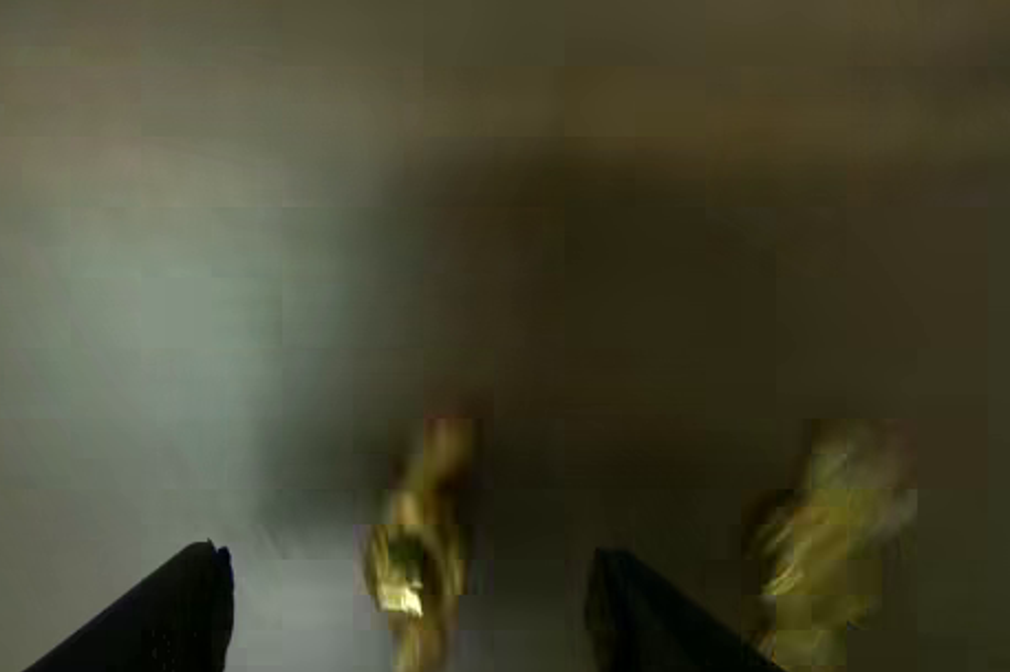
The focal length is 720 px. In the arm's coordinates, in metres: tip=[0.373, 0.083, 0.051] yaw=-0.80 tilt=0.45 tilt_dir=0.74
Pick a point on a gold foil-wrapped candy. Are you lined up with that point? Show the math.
Gold foil-wrapped candy: pixel (415, 565)
Where the gripper would land: (419, 455)
Error right in the picture ≈ 0.000 m
Error up in the picture ≈ -0.022 m
Picture right, in the arm's axes = (cos(yaw), sin(yaw)) = (cos(-0.80), sin(-0.80)) = (0.697, -0.717)
Picture up, in the arm's axes = (-sin(yaw), cos(yaw)) = (0.717, 0.697)
Move = error right × picture right + error up × picture up = 0.000 × (0.697, -0.717) + (-0.022) × (0.717, 0.697) = (-0.016, -0.015) m
Target = tip + move = (0.373, 0.083) + (-0.016, -0.015) = (0.357, 0.068) m
Distance to move = √((-0.016)² + (-0.015)²) = 0.022 m
Lined up (within 0.02 m)? 0.022 ≥ 0.02, so no
